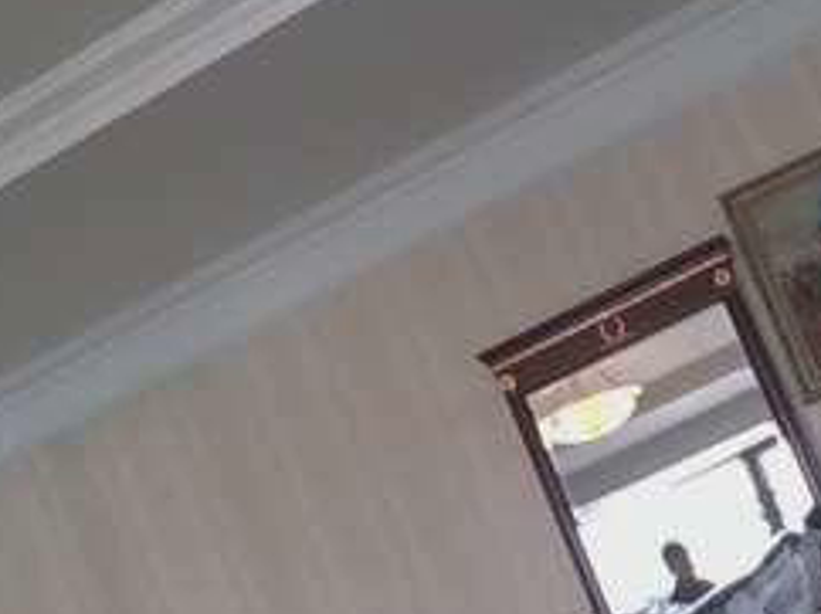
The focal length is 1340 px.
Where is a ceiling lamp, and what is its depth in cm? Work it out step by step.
Position in the image: (595, 415)
Edge pixels: (545, 433), (635, 403)
Apparent size = sqrt((635 - 545)^2 + (433 - 403)^2) = 95 px
Physical size ≈ 26.0 cm
Distance from the camera = focal length * physical size / apparent size = 1340 * 26.0 / 95 = 366.7 cm
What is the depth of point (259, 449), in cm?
391.3
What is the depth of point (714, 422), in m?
3.521
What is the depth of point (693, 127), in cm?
356.7
